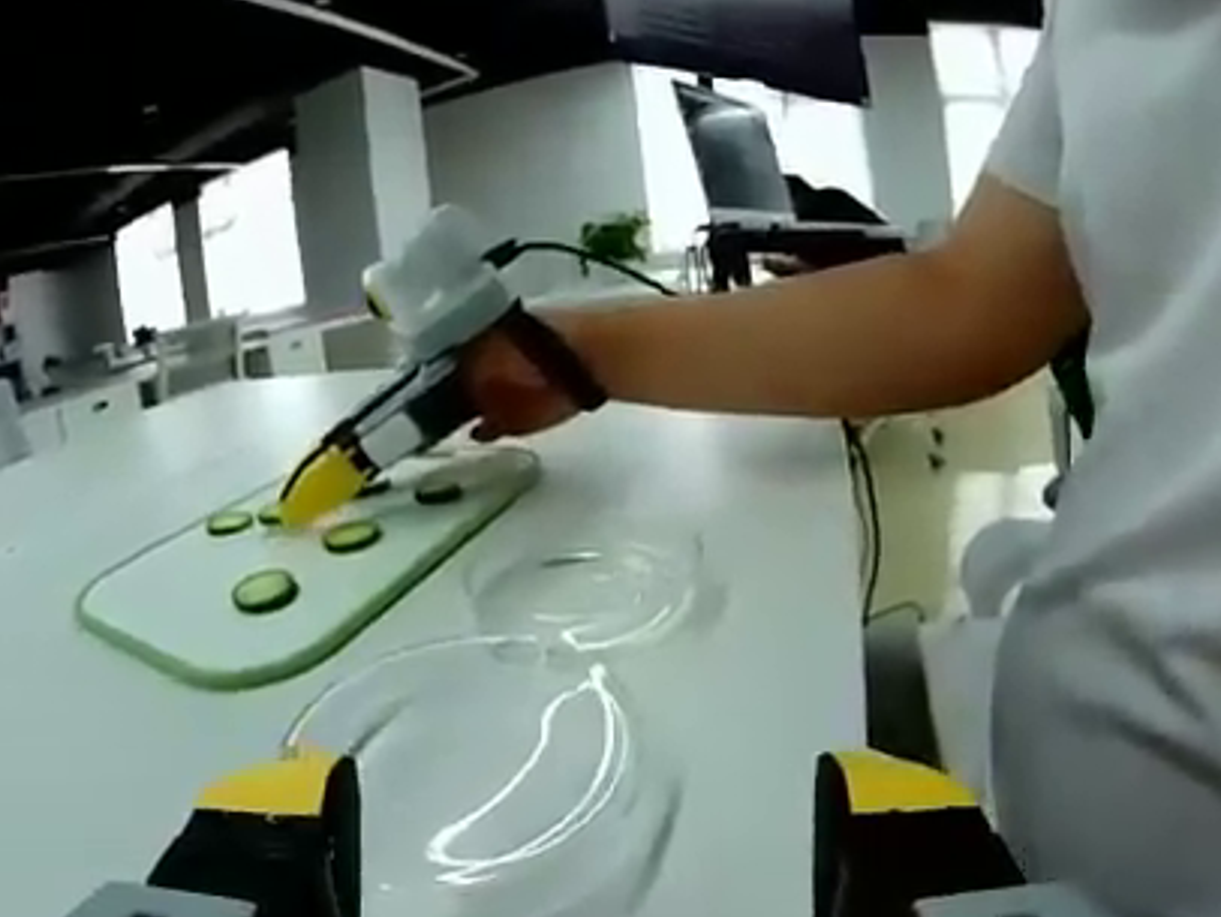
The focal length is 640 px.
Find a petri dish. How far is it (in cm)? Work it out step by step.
Position in the image: (587, 590)
Endpoints: (467, 589), (696, 589)
Apparent size = 696 - 467 = 229 px
Physical size ≈ 10.0 cm
Distance = focal length * physical size / apparent size = 640 * 10.0 / 229 = 27.9 cm
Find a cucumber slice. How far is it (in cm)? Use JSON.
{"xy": [260, 590], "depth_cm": 26.4}
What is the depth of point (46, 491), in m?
0.525
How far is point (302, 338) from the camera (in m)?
3.114
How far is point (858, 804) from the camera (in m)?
0.082
